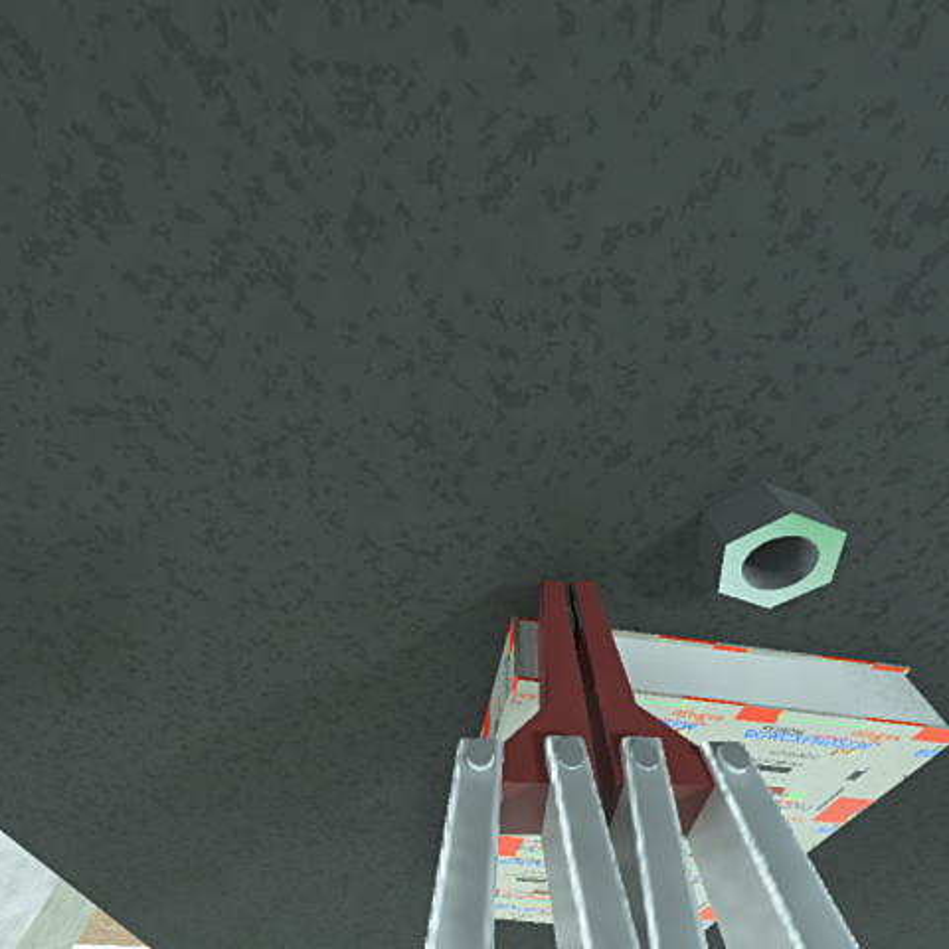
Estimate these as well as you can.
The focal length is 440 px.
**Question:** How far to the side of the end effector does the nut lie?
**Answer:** right: 5.3 cm

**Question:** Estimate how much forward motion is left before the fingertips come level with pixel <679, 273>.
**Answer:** 0.8 cm

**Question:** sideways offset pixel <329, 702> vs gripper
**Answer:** left: 7.8 cm

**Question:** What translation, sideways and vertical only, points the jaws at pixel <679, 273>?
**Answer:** right: 1.6 cm, then up: 8.1 cm

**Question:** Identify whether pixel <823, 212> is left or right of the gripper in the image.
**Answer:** right

